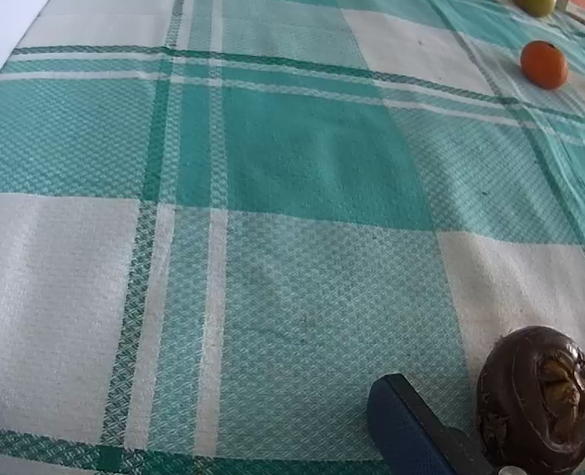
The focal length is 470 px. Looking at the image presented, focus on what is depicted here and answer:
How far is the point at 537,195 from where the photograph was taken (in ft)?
0.64

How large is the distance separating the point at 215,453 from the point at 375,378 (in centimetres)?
4.8

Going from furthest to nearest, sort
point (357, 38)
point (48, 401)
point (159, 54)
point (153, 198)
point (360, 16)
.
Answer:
1. point (360, 16)
2. point (357, 38)
3. point (159, 54)
4. point (153, 198)
5. point (48, 401)

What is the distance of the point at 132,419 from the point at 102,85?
0.14 m

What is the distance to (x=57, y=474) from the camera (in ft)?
0.29

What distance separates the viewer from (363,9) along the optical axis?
0.903 feet

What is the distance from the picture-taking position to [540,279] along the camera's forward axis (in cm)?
16.2

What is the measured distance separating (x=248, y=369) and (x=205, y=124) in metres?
0.10

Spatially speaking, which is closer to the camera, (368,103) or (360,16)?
(368,103)

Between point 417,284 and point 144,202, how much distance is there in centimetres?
9.2

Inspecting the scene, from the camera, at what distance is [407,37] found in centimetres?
26.1

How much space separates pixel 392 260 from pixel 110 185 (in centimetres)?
9.6

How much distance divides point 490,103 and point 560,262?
101mm

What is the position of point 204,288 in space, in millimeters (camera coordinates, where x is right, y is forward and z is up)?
(-25, 130, -14)

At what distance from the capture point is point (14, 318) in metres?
0.11

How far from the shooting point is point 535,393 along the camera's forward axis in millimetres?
108

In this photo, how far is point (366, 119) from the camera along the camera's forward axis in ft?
0.64

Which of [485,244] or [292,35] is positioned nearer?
[485,244]

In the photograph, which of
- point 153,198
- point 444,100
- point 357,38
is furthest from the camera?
point 357,38

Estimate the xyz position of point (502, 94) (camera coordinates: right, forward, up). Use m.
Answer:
(0.126, 0.244, 0.081)

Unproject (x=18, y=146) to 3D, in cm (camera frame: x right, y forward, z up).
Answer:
(-9.9, 14.9, 3.5)

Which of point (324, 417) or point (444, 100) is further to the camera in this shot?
point (444, 100)

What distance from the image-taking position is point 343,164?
0.17m
